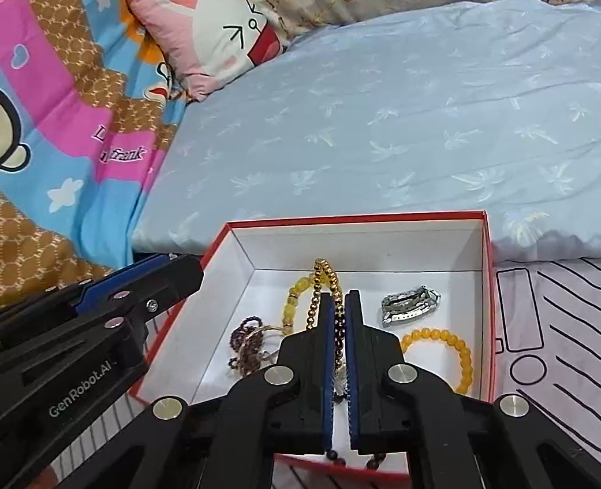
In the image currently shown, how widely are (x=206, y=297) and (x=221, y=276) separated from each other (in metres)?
0.028

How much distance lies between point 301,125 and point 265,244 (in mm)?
239

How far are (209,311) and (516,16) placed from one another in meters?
0.887

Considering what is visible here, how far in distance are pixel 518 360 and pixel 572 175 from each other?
185 millimetres

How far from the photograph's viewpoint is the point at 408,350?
0.813 feet

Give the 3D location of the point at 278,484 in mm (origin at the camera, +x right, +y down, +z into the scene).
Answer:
(-20, 165, 206)

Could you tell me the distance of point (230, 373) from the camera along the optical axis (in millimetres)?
288

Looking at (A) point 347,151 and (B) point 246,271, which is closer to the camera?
(B) point 246,271

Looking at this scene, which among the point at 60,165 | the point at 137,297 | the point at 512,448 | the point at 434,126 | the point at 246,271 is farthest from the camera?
the point at 60,165

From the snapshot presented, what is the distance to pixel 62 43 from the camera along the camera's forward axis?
48.8 centimetres

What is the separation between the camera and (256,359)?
281 millimetres

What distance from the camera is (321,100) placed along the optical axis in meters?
0.549

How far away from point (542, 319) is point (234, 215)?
314 mm

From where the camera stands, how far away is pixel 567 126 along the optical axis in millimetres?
314

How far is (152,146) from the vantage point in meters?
0.554

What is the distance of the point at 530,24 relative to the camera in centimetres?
56.1

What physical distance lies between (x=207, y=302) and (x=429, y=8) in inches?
36.09

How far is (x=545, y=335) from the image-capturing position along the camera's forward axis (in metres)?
0.210

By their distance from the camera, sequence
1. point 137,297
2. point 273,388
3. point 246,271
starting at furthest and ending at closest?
point 246,271 → point 137,297 → point 273,388

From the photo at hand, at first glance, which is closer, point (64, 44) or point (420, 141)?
point (420, 141)

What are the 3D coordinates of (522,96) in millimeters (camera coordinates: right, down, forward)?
(295, -197, 384)

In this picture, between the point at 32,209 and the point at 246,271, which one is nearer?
the point at 246,271

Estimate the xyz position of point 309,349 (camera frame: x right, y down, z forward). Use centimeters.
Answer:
(0.2, 2.9, 9.4)
